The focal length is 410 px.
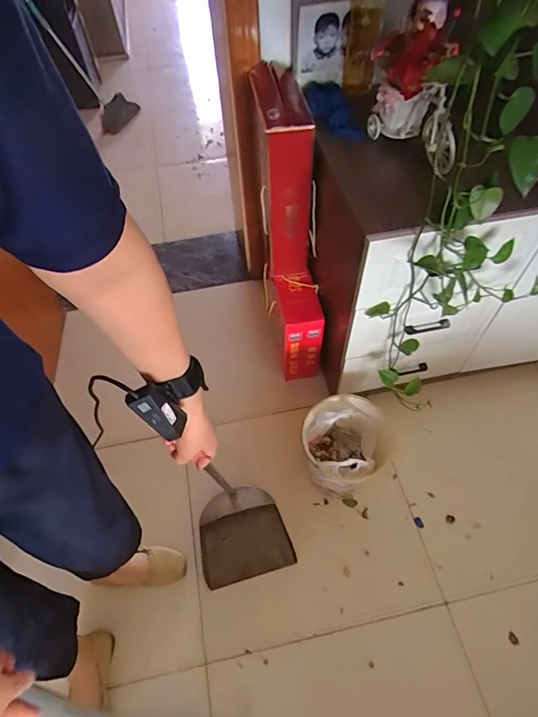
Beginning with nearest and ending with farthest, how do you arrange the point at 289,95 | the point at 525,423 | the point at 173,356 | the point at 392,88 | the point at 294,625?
the point at 173,356, the point at 392,88, the point at 289,95, the point at 294,625, the point at 525,423

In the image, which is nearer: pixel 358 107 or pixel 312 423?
pixel 358 107

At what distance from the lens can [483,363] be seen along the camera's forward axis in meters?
1.29

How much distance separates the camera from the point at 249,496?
3.569 feet

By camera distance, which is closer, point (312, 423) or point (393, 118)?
point (393, 118)

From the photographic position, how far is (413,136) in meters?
0.85

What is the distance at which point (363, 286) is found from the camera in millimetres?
858

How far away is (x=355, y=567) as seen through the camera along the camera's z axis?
1056 millimetres

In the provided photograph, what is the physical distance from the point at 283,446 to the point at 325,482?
0.23 m

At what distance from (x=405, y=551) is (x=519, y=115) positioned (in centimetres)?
97.9

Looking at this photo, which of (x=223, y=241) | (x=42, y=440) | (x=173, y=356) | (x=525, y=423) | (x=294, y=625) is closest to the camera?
(x=173, y=356)

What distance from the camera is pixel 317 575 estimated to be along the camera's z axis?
3.450ft

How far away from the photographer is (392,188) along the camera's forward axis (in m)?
0.85

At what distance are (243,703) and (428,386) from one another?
3.188 ft

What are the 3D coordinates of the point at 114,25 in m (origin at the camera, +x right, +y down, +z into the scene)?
(-0.830, -1.793, 2.229)

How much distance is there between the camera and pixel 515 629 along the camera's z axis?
986 mm

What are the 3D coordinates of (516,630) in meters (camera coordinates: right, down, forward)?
(0.587, 0.644, 0.983)

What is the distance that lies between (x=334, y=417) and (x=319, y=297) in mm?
384

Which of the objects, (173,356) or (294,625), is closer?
(173,356)

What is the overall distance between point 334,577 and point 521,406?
78.2 centimetres

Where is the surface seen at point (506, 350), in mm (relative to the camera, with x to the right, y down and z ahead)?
(728, -25, 1269)

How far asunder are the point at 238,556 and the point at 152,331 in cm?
89.0

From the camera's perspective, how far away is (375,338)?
3.343ft
